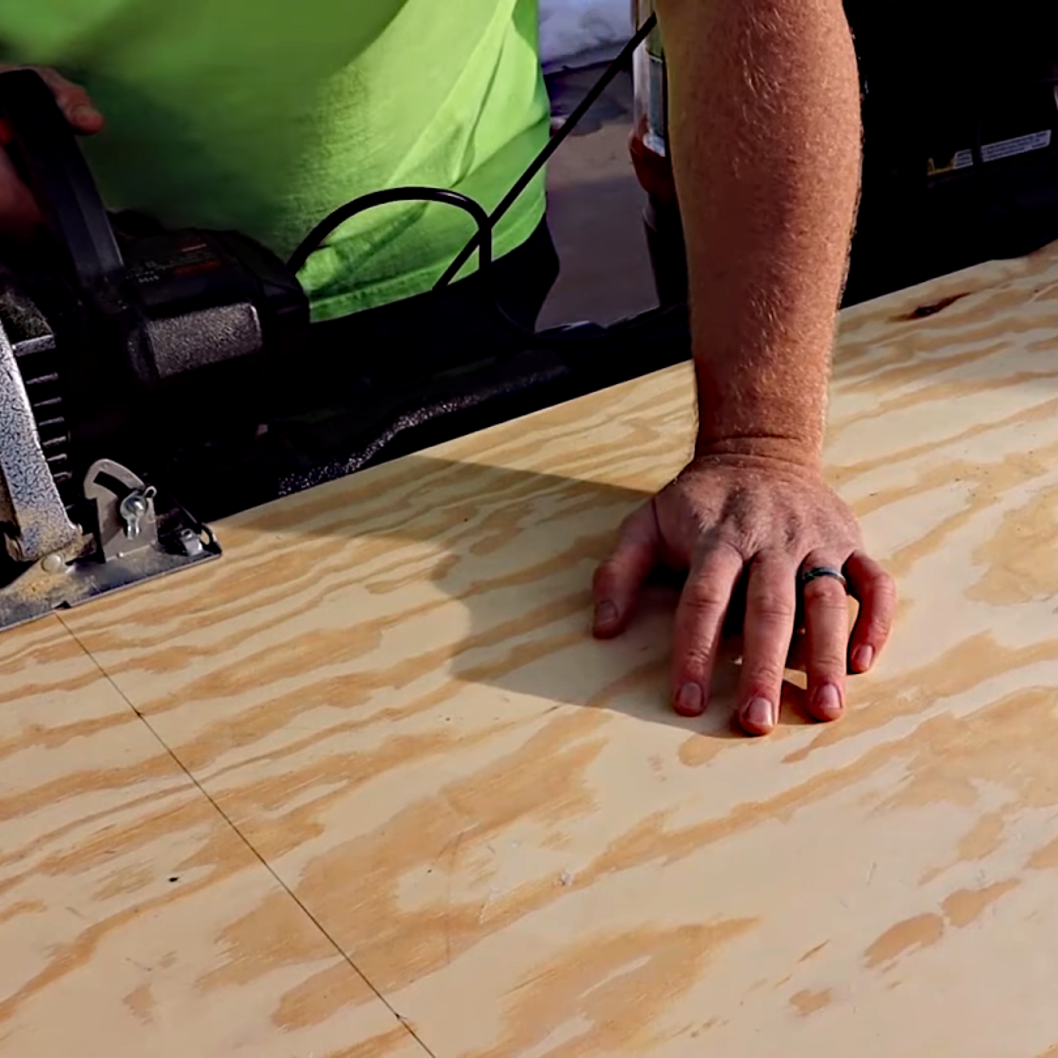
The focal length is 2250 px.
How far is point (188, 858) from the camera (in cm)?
94.3
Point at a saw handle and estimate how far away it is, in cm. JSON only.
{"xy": [54, 171], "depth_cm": 102.5}
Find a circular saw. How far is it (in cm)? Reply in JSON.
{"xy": [51, 371], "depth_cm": 101.3}
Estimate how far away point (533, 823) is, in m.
0.966
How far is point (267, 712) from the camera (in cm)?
102.0
